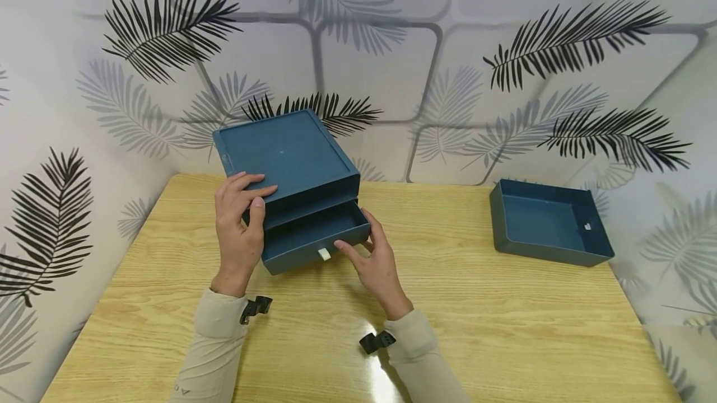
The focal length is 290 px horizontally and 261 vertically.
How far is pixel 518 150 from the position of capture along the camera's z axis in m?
0.631

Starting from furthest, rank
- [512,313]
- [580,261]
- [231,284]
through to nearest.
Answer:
[580,261] → [512,313] → [231,284]

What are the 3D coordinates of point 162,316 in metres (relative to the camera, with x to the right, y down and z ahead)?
(-0.351, 0.228, 0.520)

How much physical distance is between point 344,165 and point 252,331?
36.2 cm

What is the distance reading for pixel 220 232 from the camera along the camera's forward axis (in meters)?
0.398

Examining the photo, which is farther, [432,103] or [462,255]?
[462,255]

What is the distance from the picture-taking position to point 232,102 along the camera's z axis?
0.551 metres

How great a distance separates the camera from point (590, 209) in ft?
2.071

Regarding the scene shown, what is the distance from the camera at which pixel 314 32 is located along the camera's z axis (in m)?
0.439

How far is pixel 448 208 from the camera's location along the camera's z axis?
27.04 inches

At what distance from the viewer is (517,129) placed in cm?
57.8

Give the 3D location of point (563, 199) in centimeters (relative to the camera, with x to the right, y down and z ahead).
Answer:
(50.1, -0.8, 70.3)

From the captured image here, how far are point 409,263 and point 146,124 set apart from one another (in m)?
0.623

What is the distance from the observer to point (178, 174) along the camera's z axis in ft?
2.365

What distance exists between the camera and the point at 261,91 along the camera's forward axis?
0.526 m

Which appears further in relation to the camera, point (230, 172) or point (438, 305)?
point (438, 305)

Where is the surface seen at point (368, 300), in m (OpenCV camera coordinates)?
(0.021, 0.209, 0.551)

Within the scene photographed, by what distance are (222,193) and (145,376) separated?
0.357m

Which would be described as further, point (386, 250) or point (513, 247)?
point (513, 247)

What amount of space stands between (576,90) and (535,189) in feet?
0.953

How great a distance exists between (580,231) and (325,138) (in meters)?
0.601

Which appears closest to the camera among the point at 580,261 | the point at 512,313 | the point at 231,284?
the point at 231,284

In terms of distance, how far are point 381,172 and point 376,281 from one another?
1.120 ft
